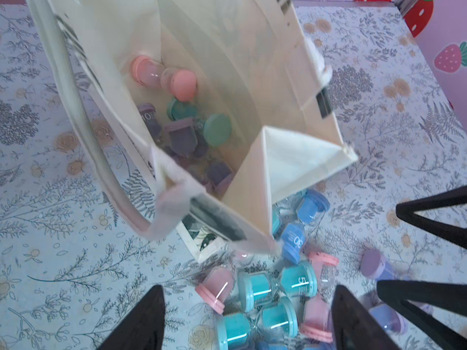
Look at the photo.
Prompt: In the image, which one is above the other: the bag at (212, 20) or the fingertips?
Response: the bag at (212, 20)

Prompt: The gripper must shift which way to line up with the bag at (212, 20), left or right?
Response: left

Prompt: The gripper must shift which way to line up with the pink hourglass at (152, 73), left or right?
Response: left

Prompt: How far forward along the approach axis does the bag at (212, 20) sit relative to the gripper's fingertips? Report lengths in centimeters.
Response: 22.7

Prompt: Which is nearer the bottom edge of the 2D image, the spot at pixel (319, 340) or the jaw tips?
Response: the spot at pixel (319, 340)

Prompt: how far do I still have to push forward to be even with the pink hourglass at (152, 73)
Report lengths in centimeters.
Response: 33.0

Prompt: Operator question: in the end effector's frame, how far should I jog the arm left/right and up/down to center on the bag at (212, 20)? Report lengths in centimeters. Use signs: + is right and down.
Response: [-4.0, -8.7]

